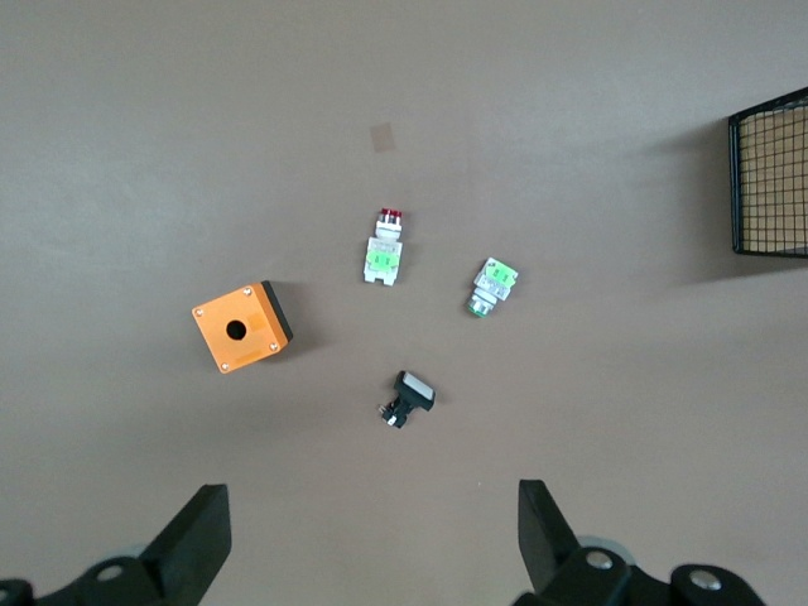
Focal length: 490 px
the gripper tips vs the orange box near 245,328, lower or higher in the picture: Lower.
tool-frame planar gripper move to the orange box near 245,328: Left 16.6 cm and up 0.8 cm.
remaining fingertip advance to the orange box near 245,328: 36.7 cm.
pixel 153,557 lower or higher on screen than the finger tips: Lower.
